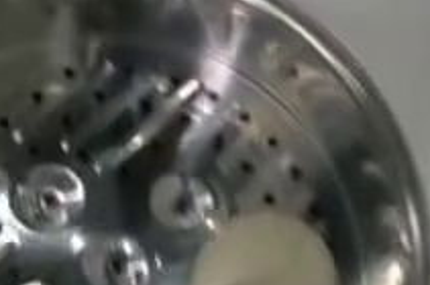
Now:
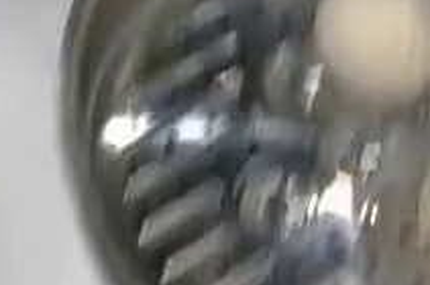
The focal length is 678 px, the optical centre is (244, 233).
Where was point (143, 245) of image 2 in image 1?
out of view
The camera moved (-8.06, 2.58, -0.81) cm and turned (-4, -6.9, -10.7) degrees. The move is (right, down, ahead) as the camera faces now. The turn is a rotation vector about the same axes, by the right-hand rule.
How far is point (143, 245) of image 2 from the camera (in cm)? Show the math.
Same point in image 1: out of view, so can't triangulate
Estimated depth ≈ 34.0 cm
